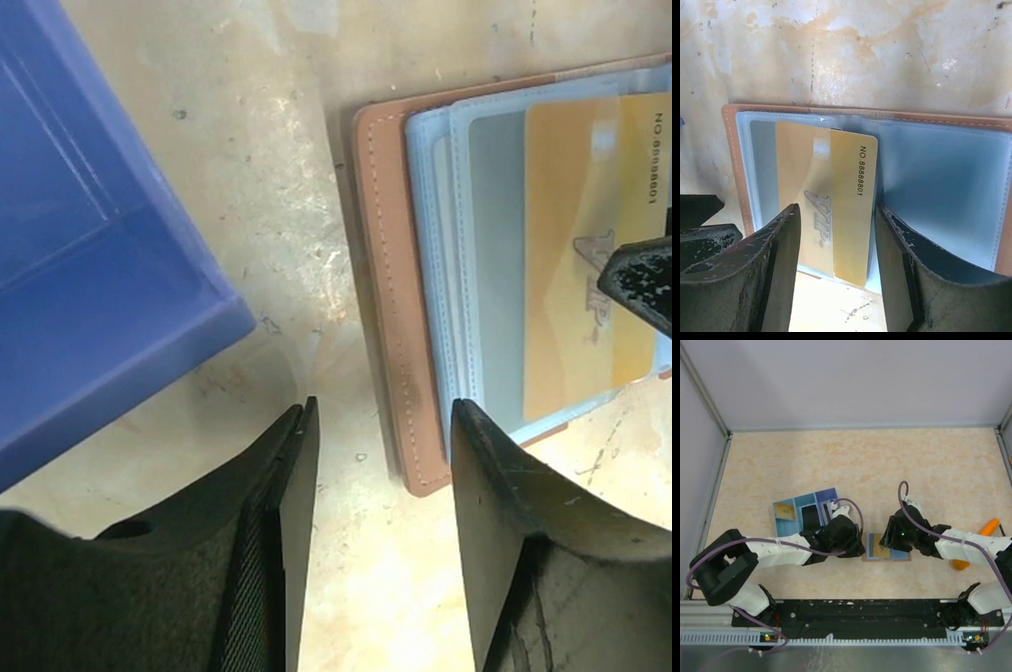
fingertips to the open card holder at (384, 252) under 50 millimetres? Format: JSON
Answer:
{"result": true}
